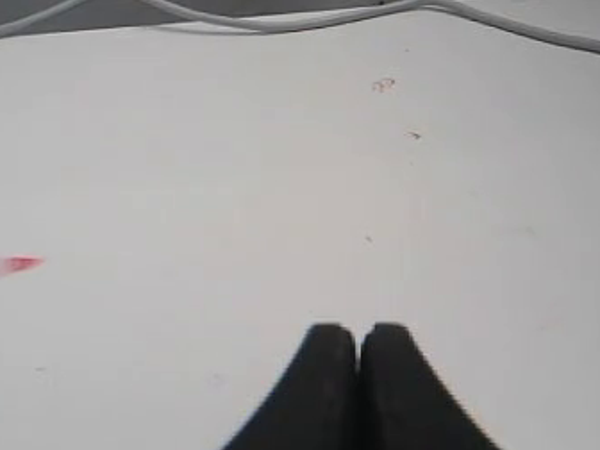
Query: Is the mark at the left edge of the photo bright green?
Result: No, the mark at the left edge is red.
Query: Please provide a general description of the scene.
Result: A mostly bare white surface fills the view, with a red mark at the left edge and a few small marks and specks scattered elsewhere. A pale cable runs along the far edge of the surface. Two dark gripper fingers extend into view from the bottom, close together.
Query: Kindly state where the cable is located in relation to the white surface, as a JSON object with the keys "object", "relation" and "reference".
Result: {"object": "cable", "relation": "along the far edge of", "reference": "white surface"}
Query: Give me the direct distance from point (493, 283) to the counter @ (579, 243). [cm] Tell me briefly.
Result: Between point (493, 283) and the counter @ (579, 243), the distance is 5.1 cm.
